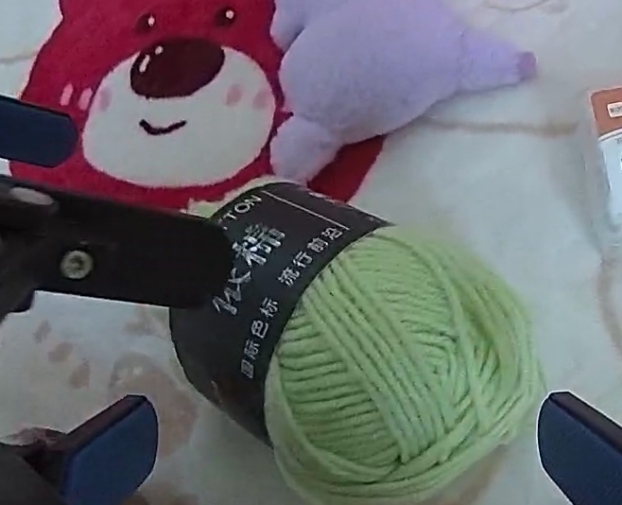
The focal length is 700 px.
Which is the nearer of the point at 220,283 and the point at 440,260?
the point at 220,283

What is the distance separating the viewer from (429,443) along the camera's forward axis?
0.165m

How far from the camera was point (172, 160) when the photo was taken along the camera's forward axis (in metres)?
0.309

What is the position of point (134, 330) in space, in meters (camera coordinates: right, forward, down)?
(-0.071, 0.277, 0.031)

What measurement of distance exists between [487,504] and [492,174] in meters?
0.117

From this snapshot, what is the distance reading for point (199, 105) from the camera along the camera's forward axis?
0.319m

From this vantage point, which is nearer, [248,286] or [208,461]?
[248,286]

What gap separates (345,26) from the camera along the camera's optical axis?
0.266m

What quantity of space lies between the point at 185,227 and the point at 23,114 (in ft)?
0.328

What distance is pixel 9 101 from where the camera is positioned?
0.197 meters

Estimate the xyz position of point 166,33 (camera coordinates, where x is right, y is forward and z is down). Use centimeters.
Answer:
(-7.5, 34.7, -11.3)

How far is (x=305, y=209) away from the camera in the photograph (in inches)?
7.72

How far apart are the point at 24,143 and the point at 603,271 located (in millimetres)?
191

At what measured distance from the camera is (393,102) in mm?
258

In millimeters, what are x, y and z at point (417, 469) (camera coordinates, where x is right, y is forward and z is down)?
(26, 166, 53)

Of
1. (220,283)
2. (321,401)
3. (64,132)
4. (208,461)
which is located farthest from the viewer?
(208,461)

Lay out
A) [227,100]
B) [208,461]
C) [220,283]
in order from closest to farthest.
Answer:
[220,283] → [208,461] → [227,100]

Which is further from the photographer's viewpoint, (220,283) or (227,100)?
(227,100)

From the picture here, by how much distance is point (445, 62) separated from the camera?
0.256 metres

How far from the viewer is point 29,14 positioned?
418 mm

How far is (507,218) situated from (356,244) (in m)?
0.083

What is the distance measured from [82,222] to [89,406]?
0.175 meters

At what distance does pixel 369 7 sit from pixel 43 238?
0.649 ft
